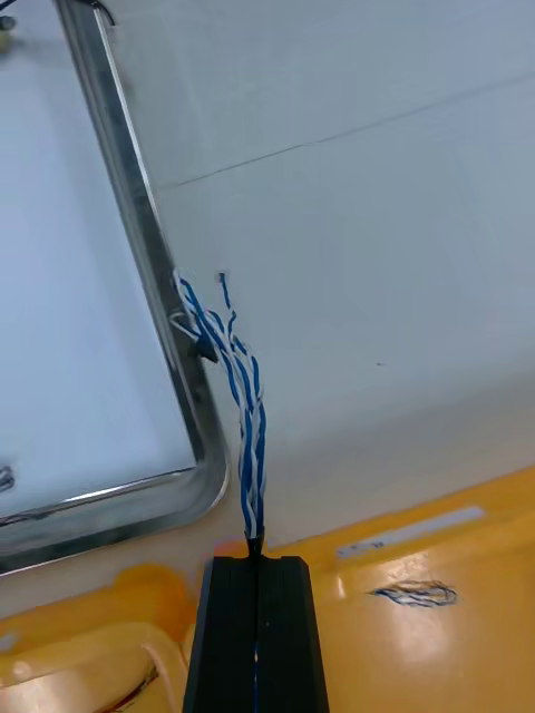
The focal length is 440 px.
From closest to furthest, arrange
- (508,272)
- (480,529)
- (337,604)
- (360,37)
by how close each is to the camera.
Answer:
(480,529), (360,37), (508,272), (337,604)

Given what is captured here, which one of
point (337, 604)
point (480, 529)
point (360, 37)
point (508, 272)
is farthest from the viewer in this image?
point (337, 604)

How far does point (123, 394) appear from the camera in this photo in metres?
0.275

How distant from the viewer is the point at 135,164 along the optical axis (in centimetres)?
22.9

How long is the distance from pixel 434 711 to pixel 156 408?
298mm

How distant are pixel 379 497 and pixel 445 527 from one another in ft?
0.182

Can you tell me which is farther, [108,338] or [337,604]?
[337,604]

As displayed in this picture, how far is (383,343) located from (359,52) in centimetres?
17.2

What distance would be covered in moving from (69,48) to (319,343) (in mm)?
221

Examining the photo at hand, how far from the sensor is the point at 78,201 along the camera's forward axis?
0.257 meters

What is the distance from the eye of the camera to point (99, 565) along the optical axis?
0.292 m

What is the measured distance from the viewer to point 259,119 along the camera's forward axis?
0.257 m

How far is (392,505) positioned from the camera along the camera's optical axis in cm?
29.5

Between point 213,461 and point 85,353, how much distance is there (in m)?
0.103

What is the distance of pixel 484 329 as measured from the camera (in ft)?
0.917

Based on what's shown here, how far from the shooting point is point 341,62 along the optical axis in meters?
0.254

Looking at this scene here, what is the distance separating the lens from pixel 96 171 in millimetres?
255

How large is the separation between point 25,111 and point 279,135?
14.6 centimetres

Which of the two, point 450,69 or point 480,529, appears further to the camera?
point 450,69

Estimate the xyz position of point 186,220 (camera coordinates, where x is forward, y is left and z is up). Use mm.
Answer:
(263, 43, 81)

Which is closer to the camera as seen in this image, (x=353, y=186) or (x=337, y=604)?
(x=353, y=186)

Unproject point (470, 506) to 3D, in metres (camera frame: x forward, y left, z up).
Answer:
(0.268, -0.131, -0.092)

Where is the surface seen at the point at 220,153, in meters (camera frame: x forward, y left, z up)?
(0.258, 0.022, 0.120)
